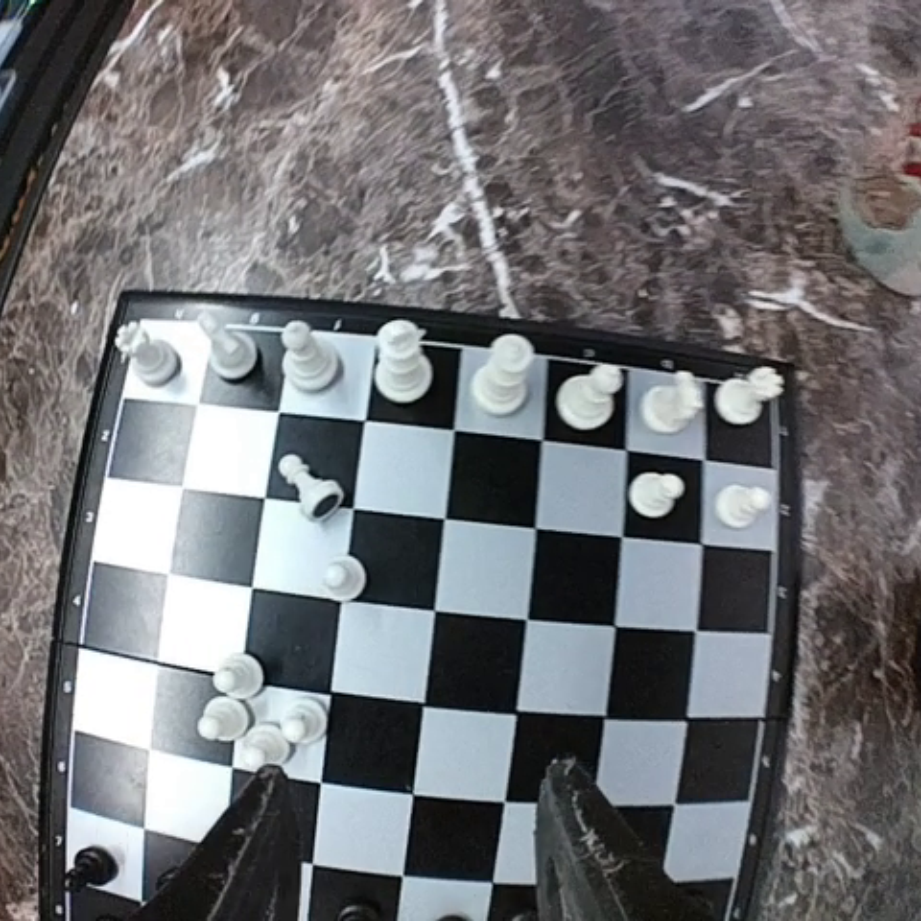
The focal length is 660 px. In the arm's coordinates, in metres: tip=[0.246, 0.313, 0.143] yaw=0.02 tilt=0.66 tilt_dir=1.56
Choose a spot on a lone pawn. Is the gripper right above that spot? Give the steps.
Lone pawn: pixel (342, 576)
Where the gripper would land: (409, 693)
Gap right in the picture: about -0.021 m
Gap up in the picture: about 0.038 m
Picture right, in the arm's axes = (cos(yaw), sin(yaw)) = (cos(0.02), sin(0.02)) = (1.000, 0.020)
Picture up, in the arm's axes = (-sin(yaw), cos(yaw)) = (-0.020, 1.000)
Move = gap right * picture right + gap up * picture up = -0.021 * (1.000, 0.020) + 0.038 * (-0.020, 1.000) = (-0.022, 0.038) m
Goal = tip + move = (0.246, 0.313) + (-0.022, 0.038) = (0.224, 0.351) m
Distance to move = sqrt((-0.022)^2 + 0.038^2) = 0.044 m
Lined up (within 0.02 m)? 0.044 >= 0.02, so no
